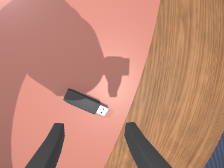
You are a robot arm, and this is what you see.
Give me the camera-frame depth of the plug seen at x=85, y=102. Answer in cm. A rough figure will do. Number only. 16
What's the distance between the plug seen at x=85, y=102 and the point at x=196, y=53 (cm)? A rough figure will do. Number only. 16
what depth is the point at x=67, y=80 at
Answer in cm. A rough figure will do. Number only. 16
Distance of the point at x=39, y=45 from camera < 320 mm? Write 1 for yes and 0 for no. 1
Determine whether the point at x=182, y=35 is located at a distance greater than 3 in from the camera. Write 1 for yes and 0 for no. 1
